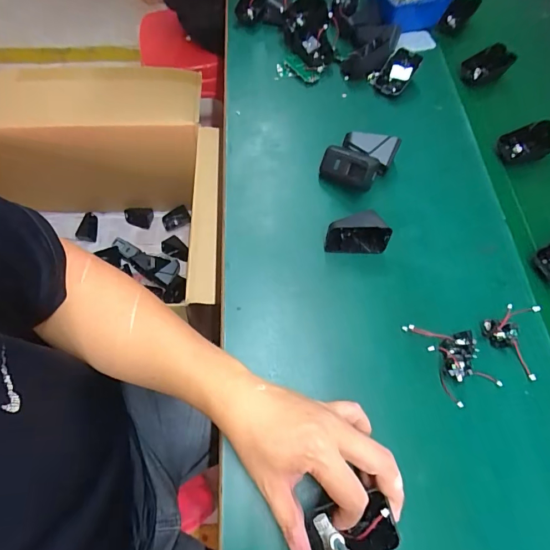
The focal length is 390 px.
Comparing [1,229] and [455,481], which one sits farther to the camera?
[455,481]

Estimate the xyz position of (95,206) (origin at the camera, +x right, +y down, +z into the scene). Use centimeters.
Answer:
(-43.0, -16.4, 89.1)

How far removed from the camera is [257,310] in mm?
439

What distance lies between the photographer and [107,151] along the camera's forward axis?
2.373ft

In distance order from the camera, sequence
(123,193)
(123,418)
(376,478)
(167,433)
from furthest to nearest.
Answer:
1. (123,193)
2. (167,433)
3. (123,418)
4. (376,478)

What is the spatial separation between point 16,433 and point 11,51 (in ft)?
5.503

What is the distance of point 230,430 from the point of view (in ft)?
1.132

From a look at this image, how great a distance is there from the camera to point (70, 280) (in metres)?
0.361

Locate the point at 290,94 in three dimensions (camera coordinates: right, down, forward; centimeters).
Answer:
(2.3, -27.3, 57.4)

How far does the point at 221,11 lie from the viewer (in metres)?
0.777

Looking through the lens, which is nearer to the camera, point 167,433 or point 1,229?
point 1,229

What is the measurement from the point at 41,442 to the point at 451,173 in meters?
0.528

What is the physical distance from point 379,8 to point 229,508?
2.242 feet

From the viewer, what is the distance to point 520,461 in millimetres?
399

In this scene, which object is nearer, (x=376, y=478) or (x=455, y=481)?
(x=376, y=478)

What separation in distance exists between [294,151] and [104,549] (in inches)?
19.19

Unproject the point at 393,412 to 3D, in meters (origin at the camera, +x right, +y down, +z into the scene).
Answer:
(0.115, 0.133, 0.405)

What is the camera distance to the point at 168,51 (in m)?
1.072

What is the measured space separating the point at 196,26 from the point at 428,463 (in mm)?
966

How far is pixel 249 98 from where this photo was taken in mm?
568

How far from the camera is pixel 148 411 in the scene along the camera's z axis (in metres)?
0.508

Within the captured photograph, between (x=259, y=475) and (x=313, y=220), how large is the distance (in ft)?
0.942

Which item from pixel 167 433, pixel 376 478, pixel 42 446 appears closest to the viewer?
pixel 42 446
